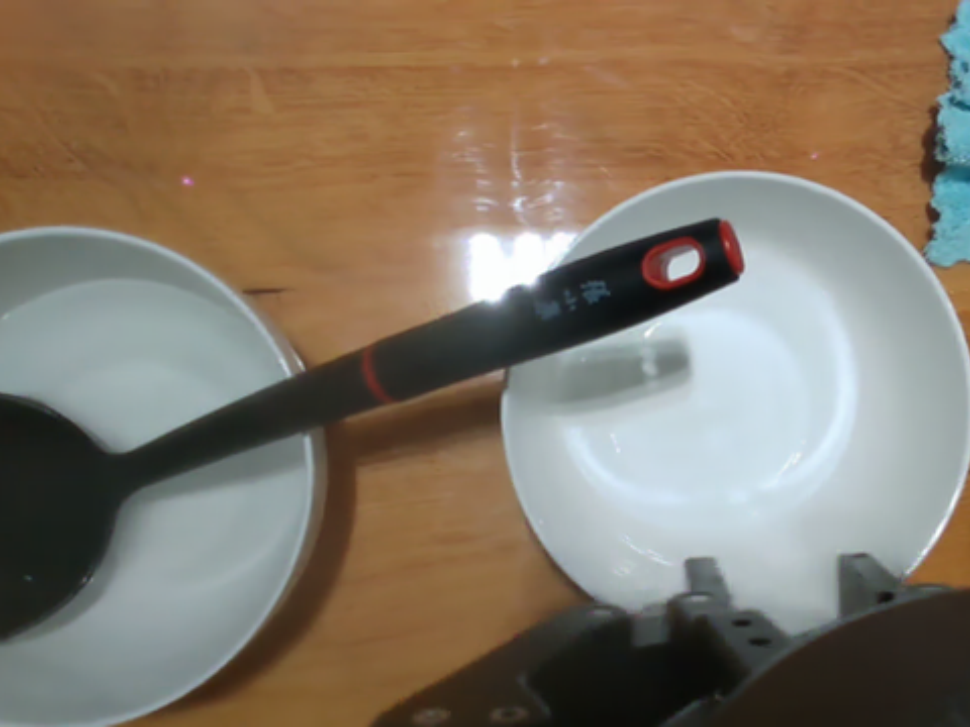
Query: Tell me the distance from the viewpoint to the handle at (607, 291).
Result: Roughly 10.9 inches
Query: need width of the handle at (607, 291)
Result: Roughly 0.8 inches
